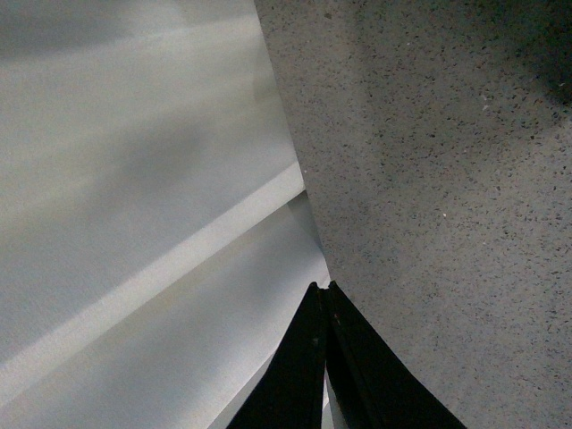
From where this photo was taken, how far away is pixel <33, 233>?
1) 234 mm
2) 153 mm
3) 359 mm
1

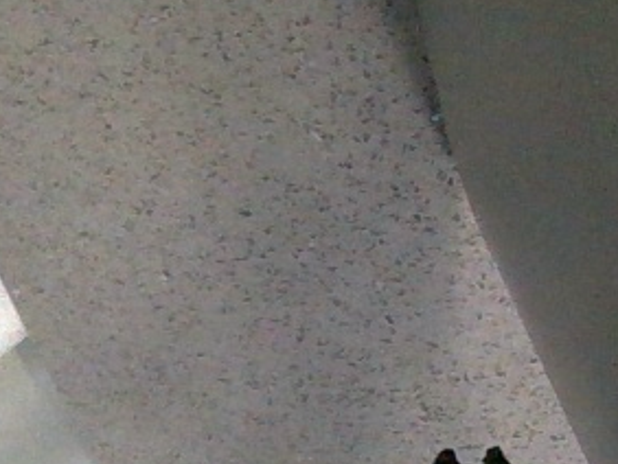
From where this photo was taken, how far away is pixel <268, 414>?
1) 354 mm
2) 188 mm
1

